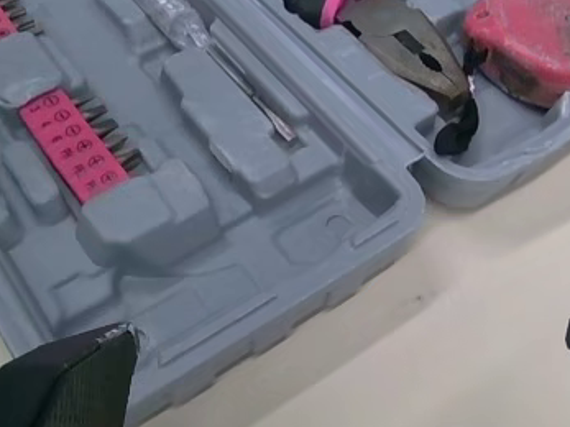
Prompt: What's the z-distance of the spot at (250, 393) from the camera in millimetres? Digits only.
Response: 172

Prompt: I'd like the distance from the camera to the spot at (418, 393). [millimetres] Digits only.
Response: 171

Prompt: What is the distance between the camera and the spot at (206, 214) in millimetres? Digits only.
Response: 192

